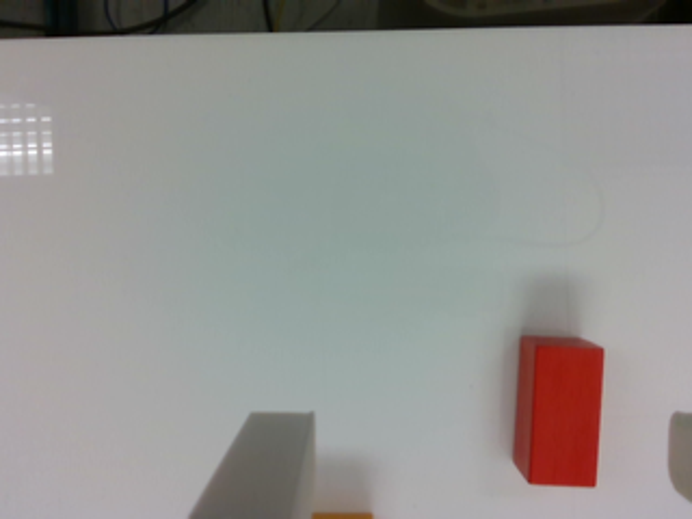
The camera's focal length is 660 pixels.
Operator: Estimate the distance from the camera to the spot at pixel (420,65).
(A) 30 centimetres
(B) 44 centimetres
Robot: (A)
Operator: distance camera the spot at pixel (327,301)
(A) 14 centimetres
(B) 65 centimetres
(C) 30 centimetres
(D) 7 centimetres
Robot: (C)
Operator: Distance of the spot at pixel (411,485) from the lens?
(A) 31 centimetres
(B) 65 centimetres
Robot: (A)
Operator: What distance is the spot at pixel (360,135) from the camera at?
(A) 16 centimetres
(B) 9 centimetres
(C) 5 centimetres
(D) 30 centimetres
Robot: (D)
Operator: The spot at pixel (604,457) is how far from the camera?
(A) 275 centimetres
(B) 64 centimetres
(C) 31 centimetres
(D) 132 centimetres
Robot: (C)
Operator: Give the depth of the spot at pixel (197,219) relative to the camera.
(A) 31 centimetres
(B) 47 centimetres
(C) 110 centimetres
(D) 72 centimetres
Robot: (A)
